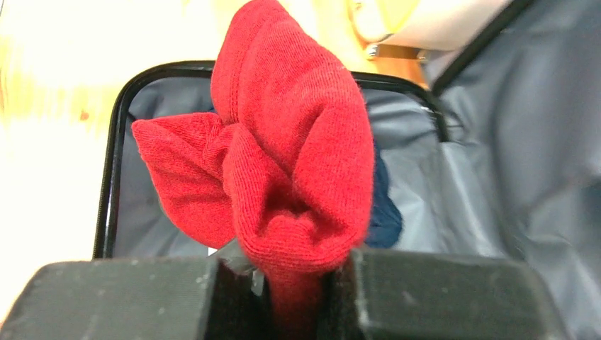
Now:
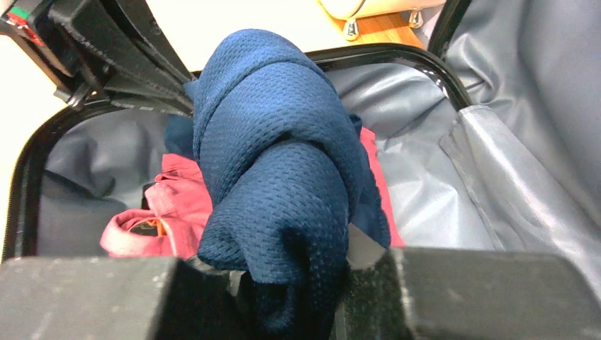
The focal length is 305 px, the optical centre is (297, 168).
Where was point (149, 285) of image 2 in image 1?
on the gripper
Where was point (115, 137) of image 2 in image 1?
[178, 97]
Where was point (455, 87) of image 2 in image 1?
[440, 123]
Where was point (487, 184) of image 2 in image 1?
[446, 201]
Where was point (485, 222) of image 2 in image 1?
[438, 227]
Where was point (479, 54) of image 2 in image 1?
[464, 105]
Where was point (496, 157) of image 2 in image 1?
[457, 183]
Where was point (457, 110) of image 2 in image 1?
[439, 142]
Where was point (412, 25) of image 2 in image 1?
[419, 59]
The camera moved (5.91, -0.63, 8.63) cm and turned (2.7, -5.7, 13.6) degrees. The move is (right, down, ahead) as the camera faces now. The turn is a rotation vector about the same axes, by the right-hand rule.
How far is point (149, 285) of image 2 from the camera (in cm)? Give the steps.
In image 1: it moves with the camera, so can't triangulate
Depth by eye ≈ 3.2 cm
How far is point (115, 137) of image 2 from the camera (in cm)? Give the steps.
In image 1: (178, 97)
Lens distortion: small
Corrected for the turn = (178, 97) rotated by (-2.7, 5.7, -13.6) degrees = (201, 139)
Parallax in x = 201 − 115 = 86 px
Pixels from centre = 201 − 297 = -96 px
Depth = (focal length × move right − pixels from centre × move ahead) ÷ parallax = (305 × 5.91 − (-96) × 8.63) ÷ 86 = (1802.55 − (-828.48)) ÷ 86 = 2631.03 ÷ 86 = 30.6 cm
